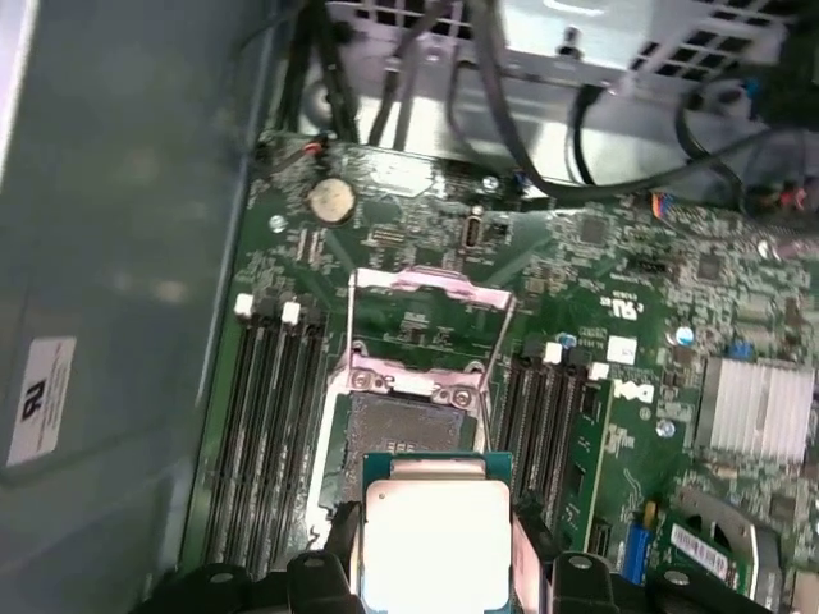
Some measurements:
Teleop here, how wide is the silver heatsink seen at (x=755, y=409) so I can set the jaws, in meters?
0.05 meters, roughly.

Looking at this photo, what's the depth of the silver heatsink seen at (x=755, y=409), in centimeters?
Maybe 23 centimeters.

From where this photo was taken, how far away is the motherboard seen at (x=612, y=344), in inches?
Roughly 9 inches.

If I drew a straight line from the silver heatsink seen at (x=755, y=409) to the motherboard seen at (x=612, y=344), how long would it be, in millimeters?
Roughly 68 millimeters in a straight line.

